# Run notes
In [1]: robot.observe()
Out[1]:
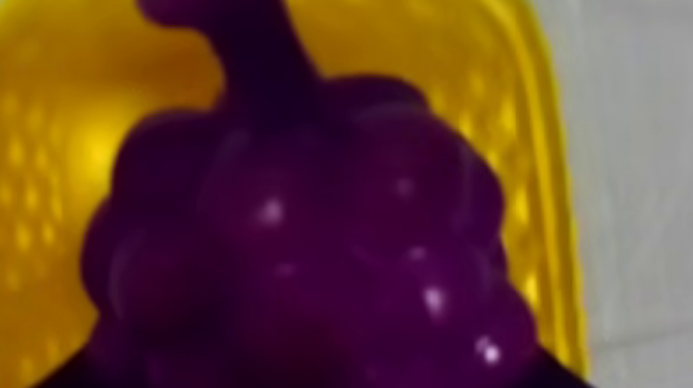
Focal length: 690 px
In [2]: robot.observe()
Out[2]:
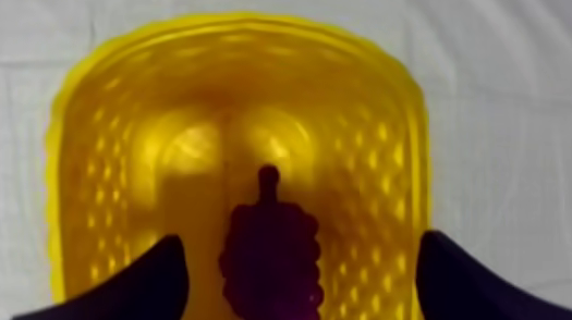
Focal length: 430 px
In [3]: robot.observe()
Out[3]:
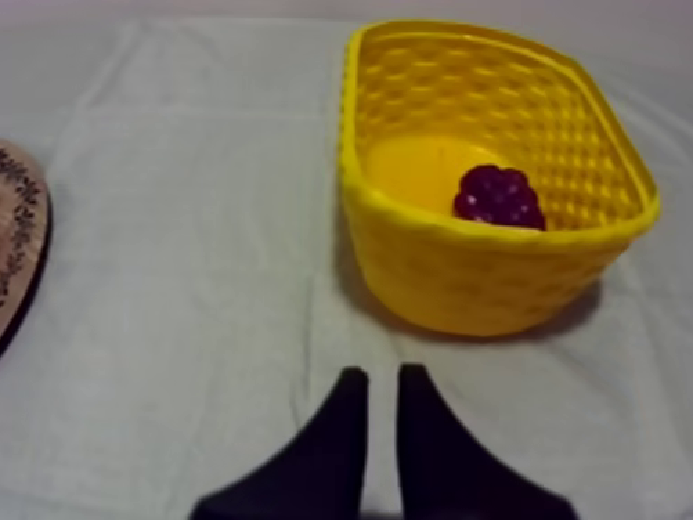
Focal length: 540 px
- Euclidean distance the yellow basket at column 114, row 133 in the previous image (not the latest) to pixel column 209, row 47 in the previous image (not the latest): 7 centimetres.
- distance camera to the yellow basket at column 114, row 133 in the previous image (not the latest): 22 centimetres.
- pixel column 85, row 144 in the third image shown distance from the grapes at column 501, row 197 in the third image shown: 33 centimetres.
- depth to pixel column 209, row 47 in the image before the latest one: 20 centimetres.
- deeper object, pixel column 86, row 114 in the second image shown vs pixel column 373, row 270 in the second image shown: Pixel column 373, row 270 in the second image shown.
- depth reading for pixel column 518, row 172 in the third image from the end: 22 centimetres.
